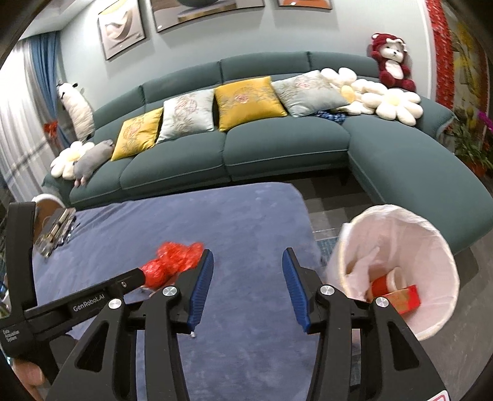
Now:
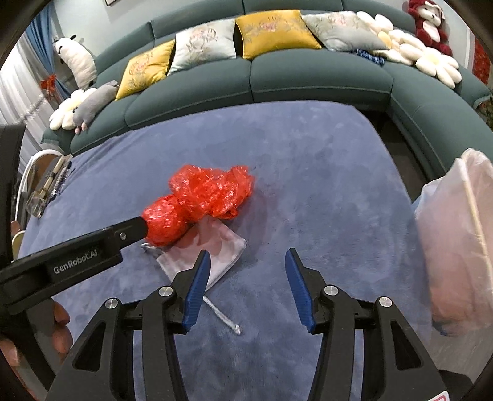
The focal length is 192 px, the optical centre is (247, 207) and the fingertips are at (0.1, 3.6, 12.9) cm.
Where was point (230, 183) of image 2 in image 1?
[190, 254]
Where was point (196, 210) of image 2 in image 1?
[171, 268]
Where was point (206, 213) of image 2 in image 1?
[177, 270]
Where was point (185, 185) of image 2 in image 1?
[165, 254]
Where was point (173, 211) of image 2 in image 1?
[159, 268]
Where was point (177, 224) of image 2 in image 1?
[161, 275]
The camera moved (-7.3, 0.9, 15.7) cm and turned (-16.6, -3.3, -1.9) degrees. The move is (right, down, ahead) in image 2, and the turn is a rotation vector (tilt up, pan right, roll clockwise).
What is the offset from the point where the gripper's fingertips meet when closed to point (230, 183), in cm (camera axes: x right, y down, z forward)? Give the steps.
Match in image 1: (190, 254)
Lens distortion: too large to triangulate
Depth ≈ 20.9 cm
Right of the camera = (x - centre x) * depth / focal length = (230 - 247) * 20.9 / 192 = -1.9 cm
Down from the camera = (y - centre y) * depth / focal length = (183 - 207) * 20.9 / 192 = -2.6 cm
From the fingertips = (right, down, depth) - fingertips = (-1.9, -2.6, 20.9) - (0.1, 3.6, 12.9) = (-2.0, -6.2, 8.0) cm
Between the fingers? no
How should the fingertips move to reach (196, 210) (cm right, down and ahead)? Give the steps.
Match in image 1: (171, 268)
Lens distortion: too large to triangulate
Depth ≈ 19.3 cm
Right of the camera ≈ -5.4 cm
Down from the camera ≈ 0.3 cm
From the fingertips = (right, down, depth) - fingertips = (-5.4, 0.3, 19.3) - (0.1, 3.6, 12.9) = (-5.5, -3.3, 6.4) cm
Between the fingers? no
